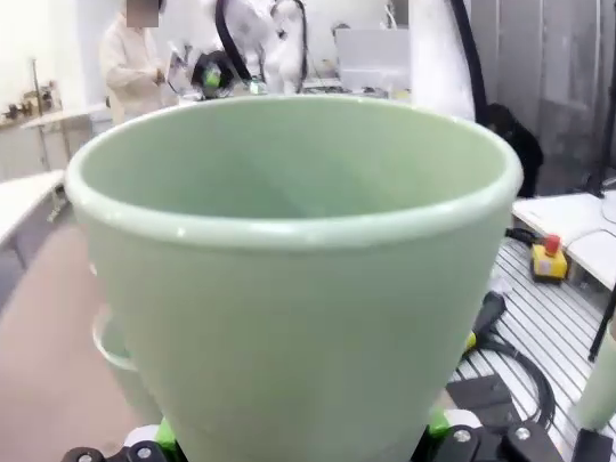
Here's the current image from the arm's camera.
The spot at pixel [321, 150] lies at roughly 4.5 in from the camera.
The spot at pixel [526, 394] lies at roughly 22.1 in from the camera.
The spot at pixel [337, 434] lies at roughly 2.6 in from the camera.
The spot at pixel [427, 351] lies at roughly 2.4 in from the camera.
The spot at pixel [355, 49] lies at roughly 86.4 in from the camera.
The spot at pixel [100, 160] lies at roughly 2.9 in from the camera.
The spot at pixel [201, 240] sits 1.8 in from the camera.
